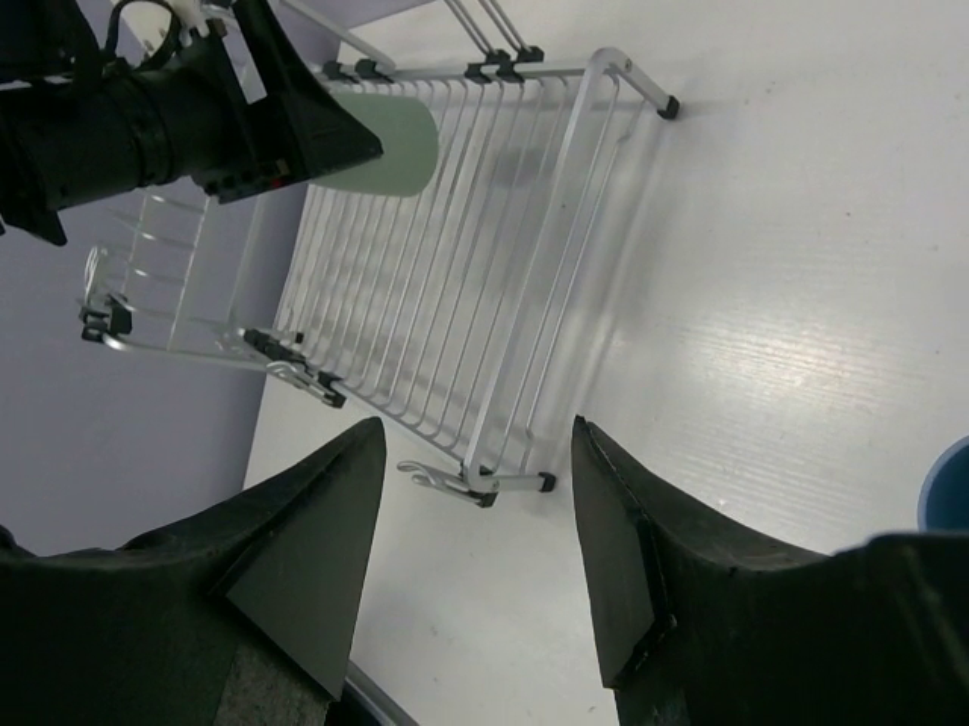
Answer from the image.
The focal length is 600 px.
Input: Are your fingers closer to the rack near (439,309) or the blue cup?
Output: the blue cup
